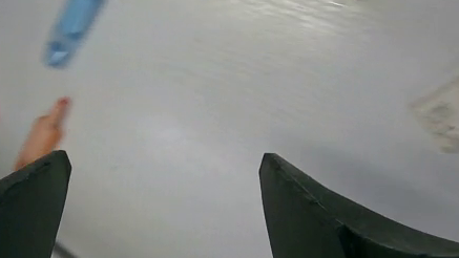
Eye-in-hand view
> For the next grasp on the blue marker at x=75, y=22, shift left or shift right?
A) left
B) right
A)
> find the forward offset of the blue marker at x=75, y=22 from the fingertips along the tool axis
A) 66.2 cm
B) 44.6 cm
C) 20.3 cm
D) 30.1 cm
C)
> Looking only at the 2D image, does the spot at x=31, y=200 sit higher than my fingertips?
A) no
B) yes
A)
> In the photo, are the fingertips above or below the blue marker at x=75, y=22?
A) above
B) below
B)
